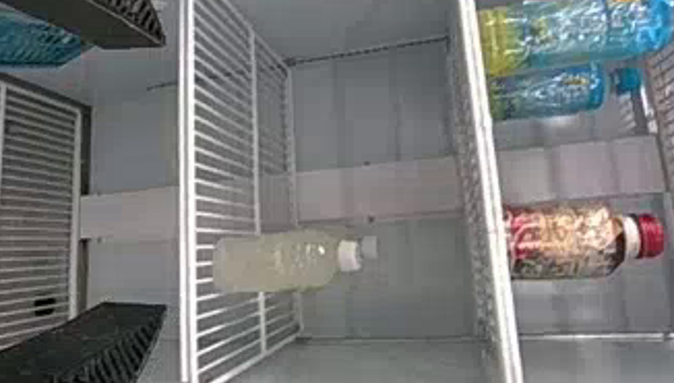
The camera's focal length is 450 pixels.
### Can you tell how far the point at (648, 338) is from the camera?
609 millimetres

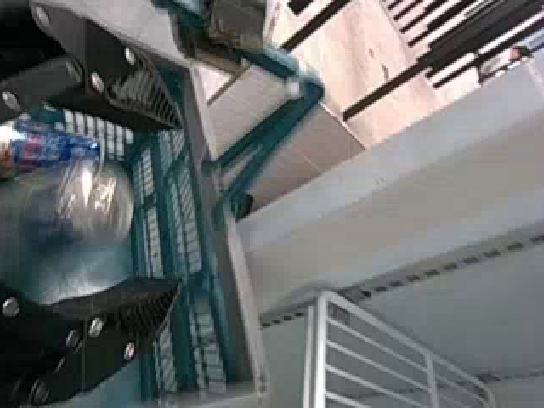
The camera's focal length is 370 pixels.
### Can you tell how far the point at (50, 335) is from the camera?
110 millimetres

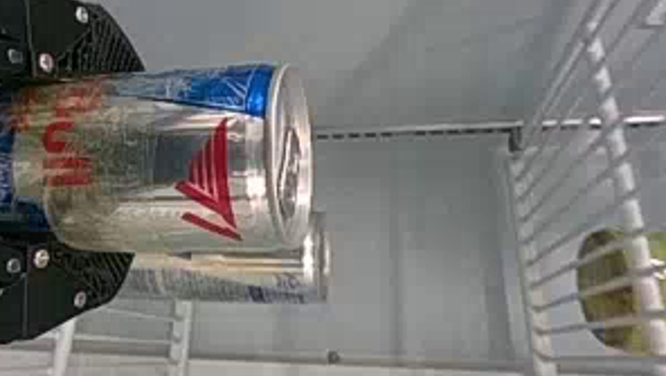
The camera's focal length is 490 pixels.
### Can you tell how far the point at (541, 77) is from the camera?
342 millimetres

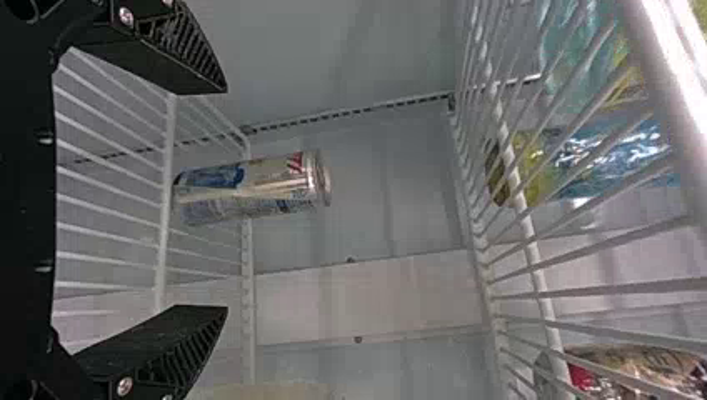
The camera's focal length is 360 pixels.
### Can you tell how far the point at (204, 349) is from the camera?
145 millimetres

